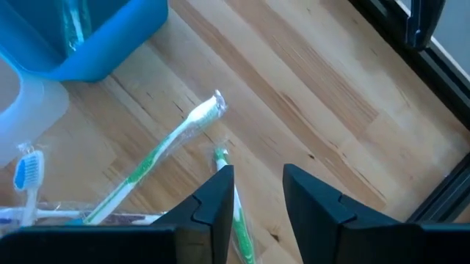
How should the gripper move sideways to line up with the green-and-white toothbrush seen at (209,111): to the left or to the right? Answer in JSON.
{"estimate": "left"}
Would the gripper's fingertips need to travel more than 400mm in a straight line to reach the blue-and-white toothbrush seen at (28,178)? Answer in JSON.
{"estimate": false}
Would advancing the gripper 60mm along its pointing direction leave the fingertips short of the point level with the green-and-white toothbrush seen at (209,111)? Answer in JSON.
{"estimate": true}
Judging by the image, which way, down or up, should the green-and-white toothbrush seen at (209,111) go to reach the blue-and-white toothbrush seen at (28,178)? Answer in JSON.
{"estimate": "down"}
